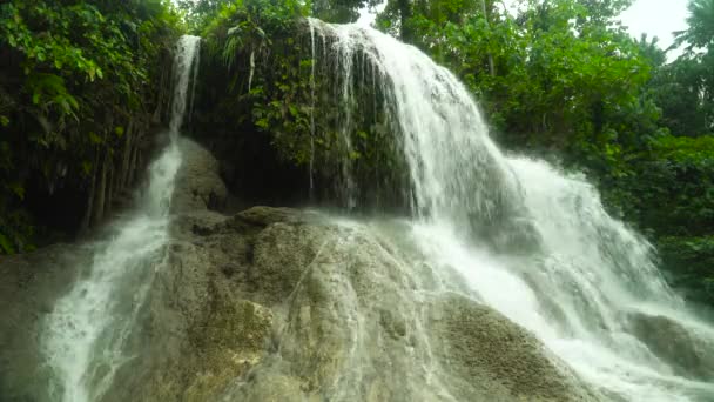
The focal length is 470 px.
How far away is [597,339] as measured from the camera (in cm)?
548

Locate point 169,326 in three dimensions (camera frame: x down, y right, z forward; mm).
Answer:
(1108, -1659, 4152)

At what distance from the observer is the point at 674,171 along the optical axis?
35.7ft

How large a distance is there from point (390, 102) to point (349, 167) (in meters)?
1.38

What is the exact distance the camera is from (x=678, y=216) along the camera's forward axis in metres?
9.87

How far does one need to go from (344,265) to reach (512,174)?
19.3ft

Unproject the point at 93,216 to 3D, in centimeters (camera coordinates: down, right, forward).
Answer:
(20, -336, 598)

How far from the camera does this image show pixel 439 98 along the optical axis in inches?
361

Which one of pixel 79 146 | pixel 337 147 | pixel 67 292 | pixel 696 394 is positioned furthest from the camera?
pixel 337 147

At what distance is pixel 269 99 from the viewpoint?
7594mm

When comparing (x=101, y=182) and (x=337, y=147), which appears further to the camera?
(x=337, y=147)

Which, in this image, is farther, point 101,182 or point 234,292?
point 101,182

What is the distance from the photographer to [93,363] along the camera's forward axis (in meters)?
3.99

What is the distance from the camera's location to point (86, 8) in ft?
17.3

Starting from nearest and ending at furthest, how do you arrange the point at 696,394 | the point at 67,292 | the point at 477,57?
the point at 696,394, the point at 67,292, the point at 477,57

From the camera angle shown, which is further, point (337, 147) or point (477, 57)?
point (477, 57)

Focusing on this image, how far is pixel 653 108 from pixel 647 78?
1117 mm

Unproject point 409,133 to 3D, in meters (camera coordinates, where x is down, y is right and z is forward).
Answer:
(-1.16, 0.90, 8.05)

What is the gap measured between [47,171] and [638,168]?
12.0 meters

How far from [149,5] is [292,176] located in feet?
11.1

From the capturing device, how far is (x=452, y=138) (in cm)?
881

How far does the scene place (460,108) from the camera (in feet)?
31.1

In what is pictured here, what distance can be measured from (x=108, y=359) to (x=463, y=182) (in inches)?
249
